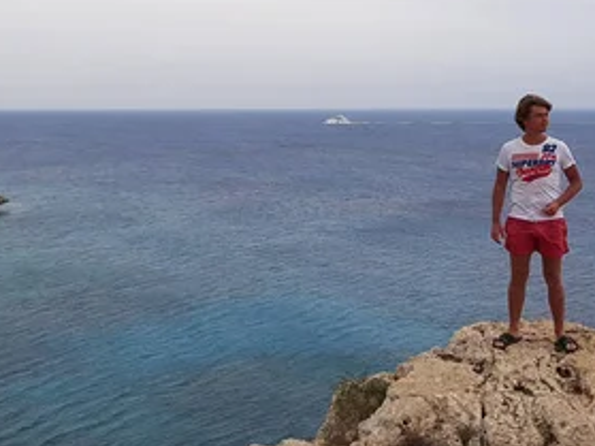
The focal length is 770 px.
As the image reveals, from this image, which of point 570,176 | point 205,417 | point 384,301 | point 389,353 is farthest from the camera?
point 384,301

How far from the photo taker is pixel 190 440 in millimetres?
31056

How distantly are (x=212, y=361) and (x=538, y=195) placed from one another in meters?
28.5

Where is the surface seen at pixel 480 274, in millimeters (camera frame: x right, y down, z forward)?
(13811, 3790, 61961)

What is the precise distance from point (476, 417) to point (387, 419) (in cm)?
155

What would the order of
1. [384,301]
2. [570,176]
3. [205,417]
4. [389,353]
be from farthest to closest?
[384,301]
[389,353]
[205,417]
[570,176]

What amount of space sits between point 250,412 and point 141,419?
4.66 meters

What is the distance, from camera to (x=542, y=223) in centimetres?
1427

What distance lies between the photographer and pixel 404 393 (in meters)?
15.1

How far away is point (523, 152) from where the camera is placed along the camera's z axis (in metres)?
14.0

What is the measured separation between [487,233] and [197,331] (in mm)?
42326

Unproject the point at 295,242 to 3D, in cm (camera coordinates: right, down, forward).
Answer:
(-40, 175, 7422)

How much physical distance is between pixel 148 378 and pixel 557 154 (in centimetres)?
2797

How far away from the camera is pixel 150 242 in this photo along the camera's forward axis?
239 ft

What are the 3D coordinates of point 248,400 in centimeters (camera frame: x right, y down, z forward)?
(-231, 786, 3516)

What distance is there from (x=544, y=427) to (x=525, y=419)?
1.11 feet

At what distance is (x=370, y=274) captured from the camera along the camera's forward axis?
60940 millimetres

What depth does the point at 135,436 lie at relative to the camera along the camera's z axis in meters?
31.3

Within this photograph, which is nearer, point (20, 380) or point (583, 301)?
point (20, 380)

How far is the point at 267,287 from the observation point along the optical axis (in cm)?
5647

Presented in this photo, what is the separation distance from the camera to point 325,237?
3007 inches

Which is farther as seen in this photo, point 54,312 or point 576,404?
point 54,312

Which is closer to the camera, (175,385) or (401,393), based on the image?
(401,393)
